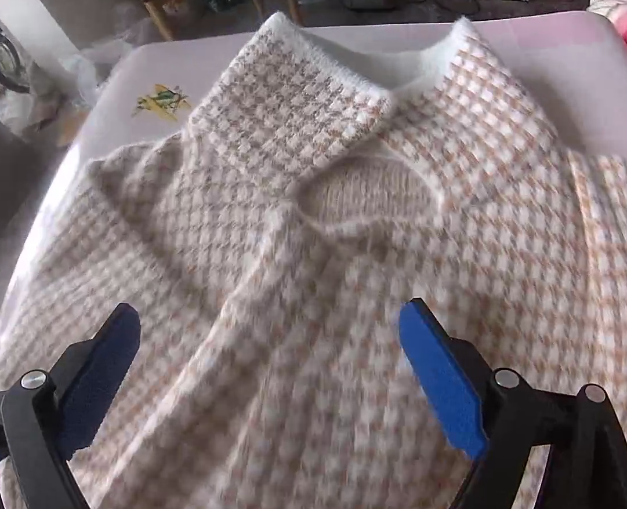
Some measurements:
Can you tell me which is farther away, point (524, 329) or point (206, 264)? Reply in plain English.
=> Comparing how far point (524, 329) and point (206, 264) are from the camera, the farther is point (206, 264).
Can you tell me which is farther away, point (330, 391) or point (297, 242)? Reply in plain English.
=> Comparing how far point (330, 391) and point (297, 242) are from the camera, the farther is point (297, 242).
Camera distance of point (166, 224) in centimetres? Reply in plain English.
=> Point (166, 224) sits 21.1 cm from the camera.
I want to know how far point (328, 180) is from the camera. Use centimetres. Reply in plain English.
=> The range from the camera to point (328, 180) is 20.7 cm.
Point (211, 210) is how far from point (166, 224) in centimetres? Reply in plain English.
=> Measured point to point, point (166, 224) and point (211, 210) are 3.3 cm apart.
